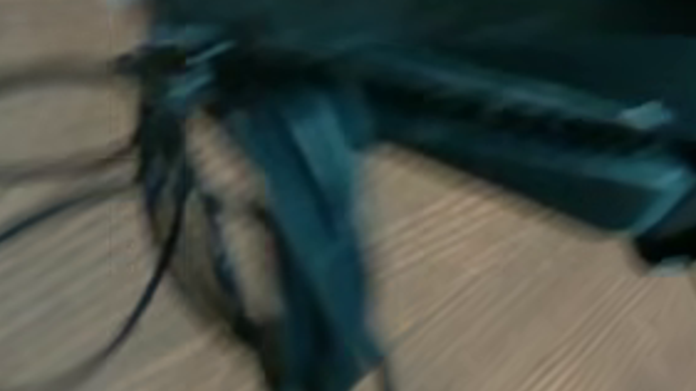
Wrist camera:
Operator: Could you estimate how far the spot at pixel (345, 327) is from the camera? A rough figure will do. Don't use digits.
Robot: one hundred nineteen millimetres
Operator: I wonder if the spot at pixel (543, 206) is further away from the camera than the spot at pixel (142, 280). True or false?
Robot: false
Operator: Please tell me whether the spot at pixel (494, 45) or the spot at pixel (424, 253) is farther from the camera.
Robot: the spot at pixel (424, 253)
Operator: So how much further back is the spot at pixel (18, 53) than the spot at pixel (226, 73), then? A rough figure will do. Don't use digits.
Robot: three hundred twenty-eight millimetres
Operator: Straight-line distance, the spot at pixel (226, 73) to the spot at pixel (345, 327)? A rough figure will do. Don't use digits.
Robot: forty-one millimetres
